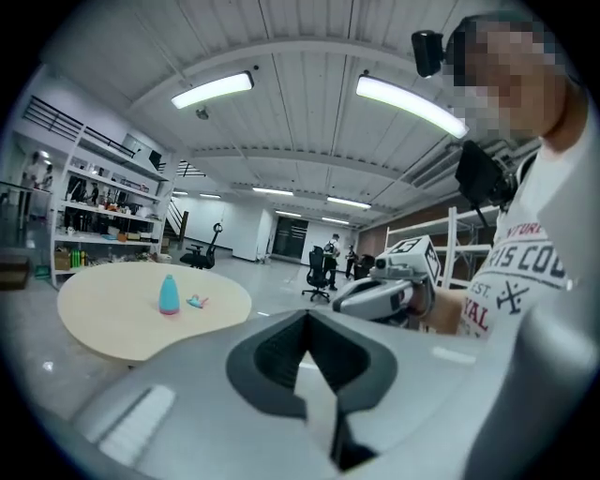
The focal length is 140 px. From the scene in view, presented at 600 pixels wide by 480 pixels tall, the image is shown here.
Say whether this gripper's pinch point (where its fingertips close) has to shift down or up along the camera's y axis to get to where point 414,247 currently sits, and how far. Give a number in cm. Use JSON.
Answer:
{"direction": "up", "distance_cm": 4.0}

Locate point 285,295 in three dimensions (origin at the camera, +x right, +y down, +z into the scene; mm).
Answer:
(-372, 1178, 2823)

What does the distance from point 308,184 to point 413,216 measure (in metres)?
3.010

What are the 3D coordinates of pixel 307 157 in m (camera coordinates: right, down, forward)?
(0.088, -1.536, 2.436)

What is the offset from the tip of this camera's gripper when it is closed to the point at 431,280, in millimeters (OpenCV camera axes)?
(173, 5, 45)

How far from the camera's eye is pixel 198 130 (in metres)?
1.968

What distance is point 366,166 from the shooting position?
2.360 meters

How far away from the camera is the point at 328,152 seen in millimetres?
2366

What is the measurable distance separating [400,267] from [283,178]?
4069 mm

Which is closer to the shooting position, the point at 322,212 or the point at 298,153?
the point at 298,153

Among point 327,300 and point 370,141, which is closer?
point 370,141

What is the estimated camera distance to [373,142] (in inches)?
71.78

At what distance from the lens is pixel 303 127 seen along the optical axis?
1867 millimetres

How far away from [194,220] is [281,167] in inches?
185.73

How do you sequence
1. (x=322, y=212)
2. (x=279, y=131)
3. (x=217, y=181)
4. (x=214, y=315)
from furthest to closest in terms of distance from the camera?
(x=322, y=212), (x=217, y=181), (x=279, y=131), (x=214, y=315)

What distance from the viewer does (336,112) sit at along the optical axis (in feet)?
4.793

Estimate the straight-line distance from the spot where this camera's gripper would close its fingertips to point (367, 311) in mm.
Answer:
75

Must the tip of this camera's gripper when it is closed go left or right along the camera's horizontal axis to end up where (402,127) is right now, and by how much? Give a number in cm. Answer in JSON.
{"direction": "right", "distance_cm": 132.3}

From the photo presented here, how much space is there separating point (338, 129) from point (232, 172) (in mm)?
3413

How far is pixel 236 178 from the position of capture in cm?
421.4

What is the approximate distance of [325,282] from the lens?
2.865 m

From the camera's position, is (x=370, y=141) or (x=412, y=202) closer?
(x=370, y=141)

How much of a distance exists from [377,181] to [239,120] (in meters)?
3.051

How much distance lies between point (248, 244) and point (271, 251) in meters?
0.911

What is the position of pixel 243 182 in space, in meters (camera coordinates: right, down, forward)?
(-2.062, -1.974, 4.452)

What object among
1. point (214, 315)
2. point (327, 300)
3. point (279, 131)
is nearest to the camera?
point (214, 315)

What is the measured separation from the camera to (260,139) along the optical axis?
2248 mm
